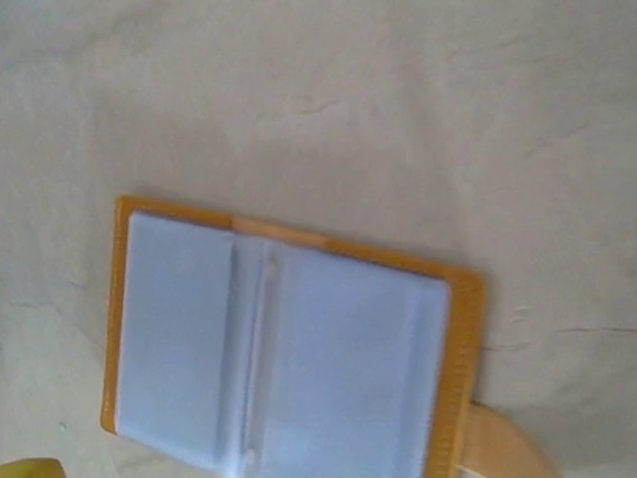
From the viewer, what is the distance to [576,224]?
0.167m

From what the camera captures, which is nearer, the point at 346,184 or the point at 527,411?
the point at 527,411

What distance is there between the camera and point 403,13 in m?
0.193

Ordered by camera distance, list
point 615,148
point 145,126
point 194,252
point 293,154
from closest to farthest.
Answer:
point 615,148
point 293,154
point 194,252
point 145,126

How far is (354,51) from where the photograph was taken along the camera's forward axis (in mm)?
203

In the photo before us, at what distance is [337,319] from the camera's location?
204 mm

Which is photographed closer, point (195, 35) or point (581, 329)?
point (581, 329)

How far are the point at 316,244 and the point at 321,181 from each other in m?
0.022

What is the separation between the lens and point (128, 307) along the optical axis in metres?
0.262

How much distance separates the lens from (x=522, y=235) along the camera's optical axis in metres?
0.175

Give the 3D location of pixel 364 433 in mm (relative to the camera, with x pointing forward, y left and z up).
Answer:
(200, -15, -64)

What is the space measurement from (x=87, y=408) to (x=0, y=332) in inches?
2.99

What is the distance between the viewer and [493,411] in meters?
0.182

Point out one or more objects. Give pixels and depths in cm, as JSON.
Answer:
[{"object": "table", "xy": [609, 113], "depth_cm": 16.1}]

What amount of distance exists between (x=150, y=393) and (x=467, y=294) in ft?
0.474

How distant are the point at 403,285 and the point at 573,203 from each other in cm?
5.5

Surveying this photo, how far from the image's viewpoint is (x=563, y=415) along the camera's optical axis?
17.2 cm

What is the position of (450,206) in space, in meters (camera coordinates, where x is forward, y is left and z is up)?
(0.188, -0.040, 0.010)
